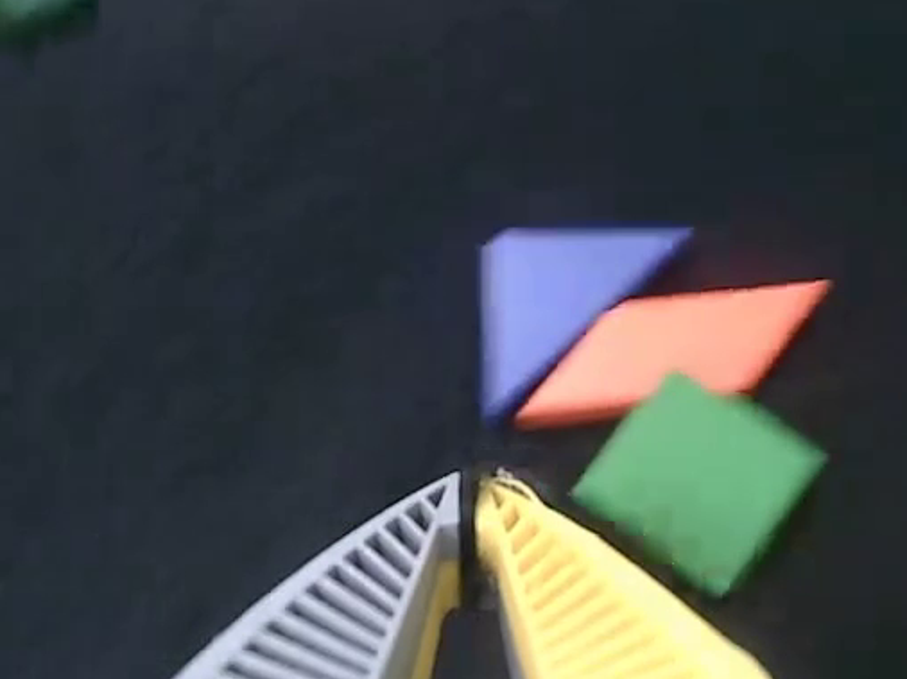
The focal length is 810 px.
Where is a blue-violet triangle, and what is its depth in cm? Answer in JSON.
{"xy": [558, 303], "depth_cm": 18.0}
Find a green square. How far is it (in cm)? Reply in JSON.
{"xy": [701, 481], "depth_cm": 16.0}
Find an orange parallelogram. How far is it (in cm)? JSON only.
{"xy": [673, 352], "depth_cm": 17.5}
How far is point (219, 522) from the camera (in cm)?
17.2
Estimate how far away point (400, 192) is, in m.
0.204
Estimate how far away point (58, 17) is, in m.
0.235
